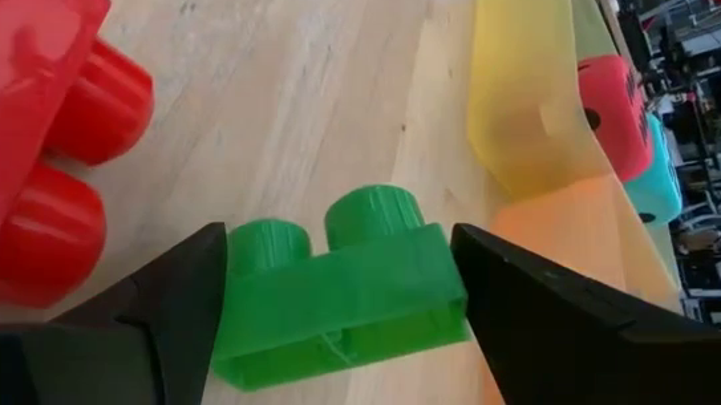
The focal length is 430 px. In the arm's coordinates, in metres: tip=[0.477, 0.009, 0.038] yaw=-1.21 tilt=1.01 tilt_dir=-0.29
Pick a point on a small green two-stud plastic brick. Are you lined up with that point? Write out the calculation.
Small green two-stud plastic brick: at (339, 286)
Going straight down, the gripper lands at: (343, 242)
Offset right in the picture ≈ -0.011 m
Offset up in the picture ≈ -0.013 m
Picture right, in the arm's axes = (cos(yaw), sin(yaw)) = (cos(-1.21), sin(-1.21)) = (0.353, -0.936)
Picture up, in the arm's axes = (-sin(yaw), cos(yaw)) = (0.936, 0.353)
Move = offset right * picture right + offset up * picture up = -0.011 * (0.353, -0.936) + (-0.013) * (0.936, 0.353) = (-0.016, 0.006) m
Goal = tip + move = (0.477, 0.009) + (-0.016, 0.006) = (0.461, 0.015) m
Distance to move = sqrt((-0.016)^2 + 0.006^2) = 0.017 m
Lined up (within 0.02 m)? 0.017 < 0.02, so yes
